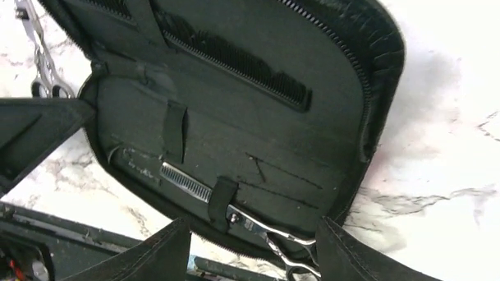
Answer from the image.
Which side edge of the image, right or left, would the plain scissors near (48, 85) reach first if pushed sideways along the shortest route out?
Left.
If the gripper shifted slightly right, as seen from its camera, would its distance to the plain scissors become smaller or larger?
Larger.
